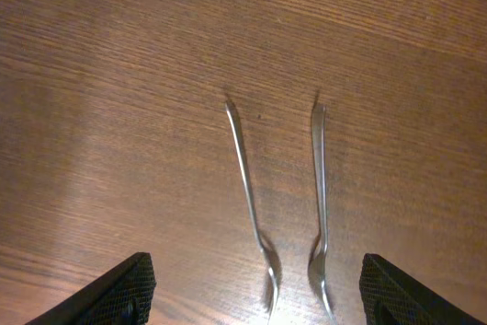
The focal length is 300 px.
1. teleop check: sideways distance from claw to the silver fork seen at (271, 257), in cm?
1.4 to the right
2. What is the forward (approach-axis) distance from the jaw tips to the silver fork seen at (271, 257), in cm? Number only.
12.6
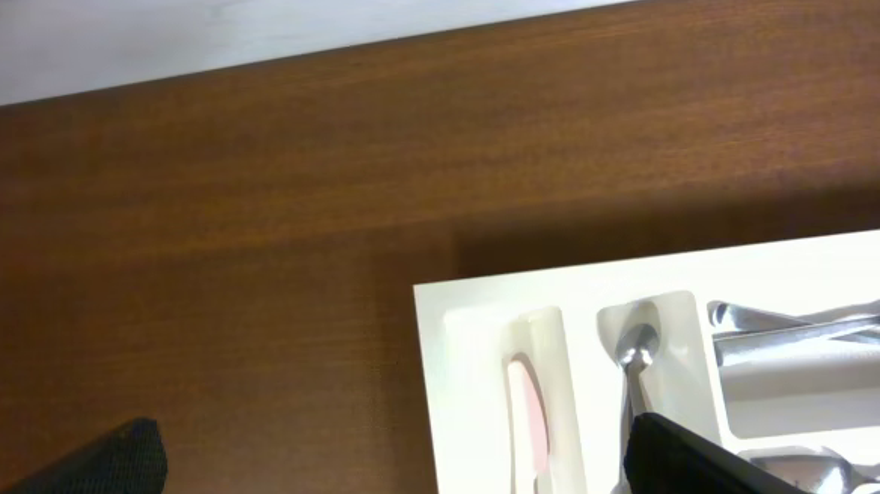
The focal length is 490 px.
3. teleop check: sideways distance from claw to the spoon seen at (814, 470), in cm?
27.3 to the right
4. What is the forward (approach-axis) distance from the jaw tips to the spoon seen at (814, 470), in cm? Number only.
15.8
